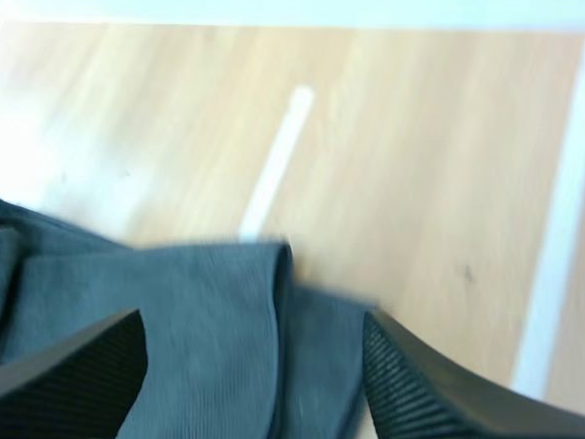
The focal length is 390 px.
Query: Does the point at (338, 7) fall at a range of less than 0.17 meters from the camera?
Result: No.
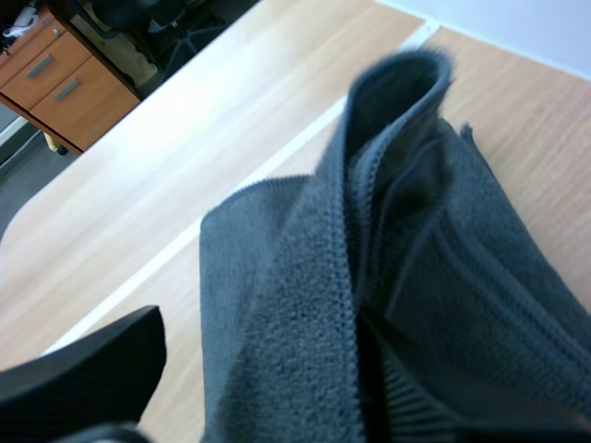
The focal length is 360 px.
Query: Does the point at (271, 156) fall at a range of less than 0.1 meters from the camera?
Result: No.
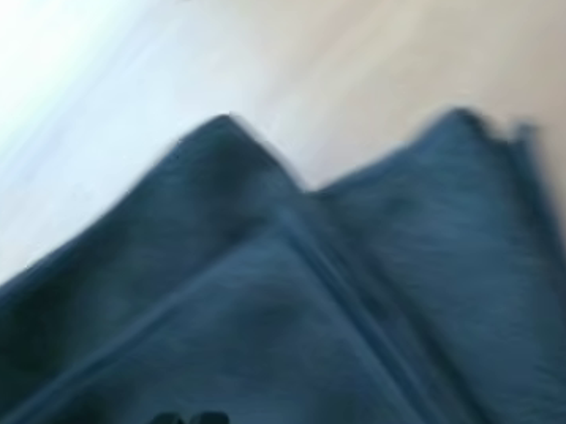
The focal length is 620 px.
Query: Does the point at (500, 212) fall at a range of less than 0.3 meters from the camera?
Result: Yes.
